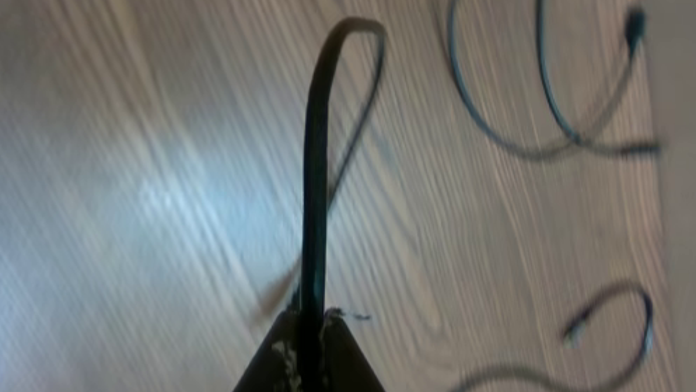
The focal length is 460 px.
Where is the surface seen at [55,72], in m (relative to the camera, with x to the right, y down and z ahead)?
(-0.157, -0.066, 0.229)

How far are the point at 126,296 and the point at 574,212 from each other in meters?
0.368

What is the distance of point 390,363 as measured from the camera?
1.220ft

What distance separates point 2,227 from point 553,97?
0.393 m

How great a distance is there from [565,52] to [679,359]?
0.401 metres

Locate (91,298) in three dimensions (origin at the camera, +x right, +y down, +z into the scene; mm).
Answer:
(-155, 62, 266)

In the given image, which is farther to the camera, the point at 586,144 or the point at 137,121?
the point at 586,144

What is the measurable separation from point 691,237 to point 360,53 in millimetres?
388

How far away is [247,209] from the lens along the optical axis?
0.291m

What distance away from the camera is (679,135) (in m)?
0.424

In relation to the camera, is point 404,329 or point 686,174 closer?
point 404,329

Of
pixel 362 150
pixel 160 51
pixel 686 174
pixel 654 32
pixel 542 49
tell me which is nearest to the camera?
pixel 160 51

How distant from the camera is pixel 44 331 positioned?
0.259m

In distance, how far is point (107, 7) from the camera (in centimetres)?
23.2

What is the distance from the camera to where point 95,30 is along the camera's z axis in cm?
23.2

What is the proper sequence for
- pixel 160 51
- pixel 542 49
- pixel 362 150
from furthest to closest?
pixel 542 49 > pixel 362 150 > pixel 160 51

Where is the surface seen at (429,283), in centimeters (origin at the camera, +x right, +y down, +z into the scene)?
(6.3, 6.9, 36.8)

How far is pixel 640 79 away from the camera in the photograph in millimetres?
407

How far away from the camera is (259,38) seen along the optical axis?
26.8 cm

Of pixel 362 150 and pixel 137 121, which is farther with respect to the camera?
pixel 362 150

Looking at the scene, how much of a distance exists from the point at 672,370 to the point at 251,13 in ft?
1.930

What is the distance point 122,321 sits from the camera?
0.907ft

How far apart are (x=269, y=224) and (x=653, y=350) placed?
460 mm
